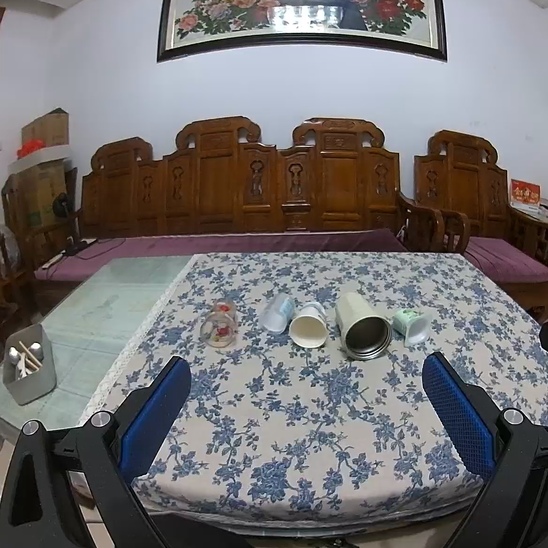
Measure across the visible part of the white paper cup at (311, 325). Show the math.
Actual size ≈ 6.8 cm
Endpoints: (290, 325), (326, 325)
Size in the image = 326 − 290 = 36 px
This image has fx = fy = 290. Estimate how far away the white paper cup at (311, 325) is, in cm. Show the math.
Depth = focal length × actual size / size in the image = 290 × 6.8 / 36 = 54.8 cm
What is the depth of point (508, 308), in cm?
64.9
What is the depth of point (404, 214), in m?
1.458
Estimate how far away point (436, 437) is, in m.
0.343
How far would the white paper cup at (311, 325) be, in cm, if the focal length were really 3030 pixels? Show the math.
Depth = focal length × actual size / size in the image = 3030 × 6.8 / 36 = 572.3 cm
